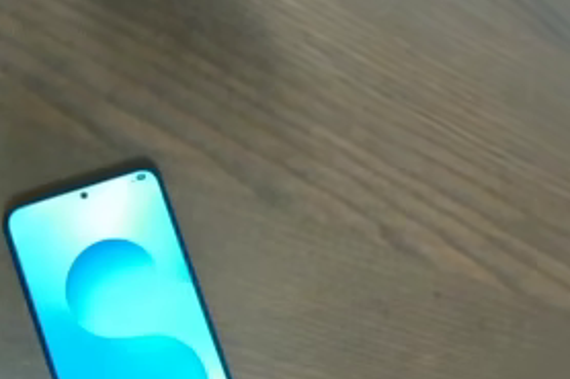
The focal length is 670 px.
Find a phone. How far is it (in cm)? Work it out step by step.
Position in the image: (117, 308)
Endpoints: (52, 371), (208, 319)
Span in pixels = √((208 - 52)² + (371 - 319)²) = 164 px
Physical span ≈ 7.3 cm
Depth = focal length · physical span / span in pixels = 670 · 7.3 / 164 = 29.8 cm
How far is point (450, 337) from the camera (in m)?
0.39
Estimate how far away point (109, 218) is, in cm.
31.1
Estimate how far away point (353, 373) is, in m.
0.36
